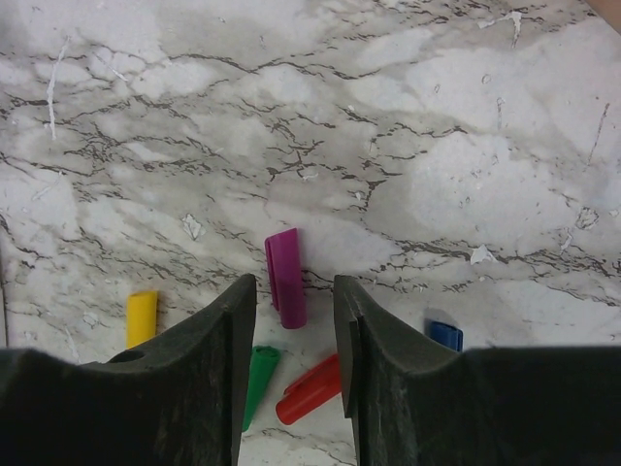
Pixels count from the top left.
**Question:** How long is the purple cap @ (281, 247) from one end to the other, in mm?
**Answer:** 40 millimeters

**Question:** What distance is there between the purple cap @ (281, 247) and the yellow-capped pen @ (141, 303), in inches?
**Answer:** 2.7 inches

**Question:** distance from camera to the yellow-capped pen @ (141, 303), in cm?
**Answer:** 16.5 centimeters

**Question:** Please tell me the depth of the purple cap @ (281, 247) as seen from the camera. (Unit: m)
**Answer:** 0.154 meters

